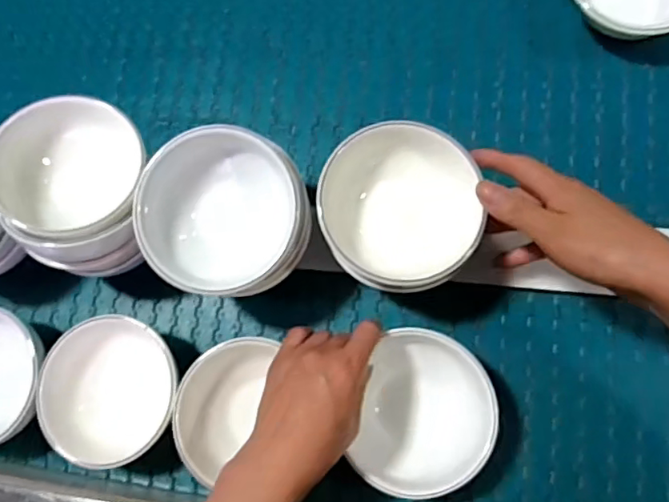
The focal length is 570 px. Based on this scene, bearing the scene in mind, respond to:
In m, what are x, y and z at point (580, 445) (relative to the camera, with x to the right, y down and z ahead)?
(0.182, 0.145, 0.436)

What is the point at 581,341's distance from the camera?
0.455 meters

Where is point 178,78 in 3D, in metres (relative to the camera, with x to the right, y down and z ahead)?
(-0.151, -0.166, 0.541)

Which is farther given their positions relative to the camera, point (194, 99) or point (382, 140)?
point (194, 99)

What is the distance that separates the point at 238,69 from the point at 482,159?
0.824 feet

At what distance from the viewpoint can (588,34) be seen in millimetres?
508

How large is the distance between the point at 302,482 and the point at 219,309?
0.189 m

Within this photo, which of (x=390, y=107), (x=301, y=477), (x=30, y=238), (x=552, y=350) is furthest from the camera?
(x=390, y=107)

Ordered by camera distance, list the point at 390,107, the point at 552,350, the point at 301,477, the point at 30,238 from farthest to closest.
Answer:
the point at 390,107 → the point at 552,350 → the point at 30,238 → the point at 301,477

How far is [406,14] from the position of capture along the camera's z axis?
0.528 meters

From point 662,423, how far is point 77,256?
453mm

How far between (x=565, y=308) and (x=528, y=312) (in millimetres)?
28

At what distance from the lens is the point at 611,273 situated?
33.8 centimetres

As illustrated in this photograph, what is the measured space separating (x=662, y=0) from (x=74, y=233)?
1.651 feet

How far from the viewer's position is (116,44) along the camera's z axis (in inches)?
21.97

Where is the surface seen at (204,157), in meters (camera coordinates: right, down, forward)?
(-0.098, -0.070, 0.422)

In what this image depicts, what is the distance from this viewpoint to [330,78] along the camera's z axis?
525mm

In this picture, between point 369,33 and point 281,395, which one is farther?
point 369,33

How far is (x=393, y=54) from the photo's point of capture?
1.714 feet

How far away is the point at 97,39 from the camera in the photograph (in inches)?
22.12

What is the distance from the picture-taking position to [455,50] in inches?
20.44

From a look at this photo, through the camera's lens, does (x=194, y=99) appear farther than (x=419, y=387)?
Yes

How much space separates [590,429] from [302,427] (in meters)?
0.228
